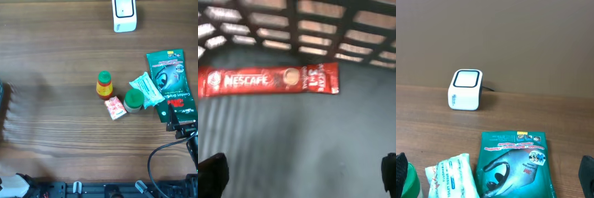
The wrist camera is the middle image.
The lateral correction needed for the red Nescafe sachet at column 269, row 80 is to the left.
The axial distance from the jaws to the red Nescafe sachet at column 269, row 80 is 10.9 centimetres.
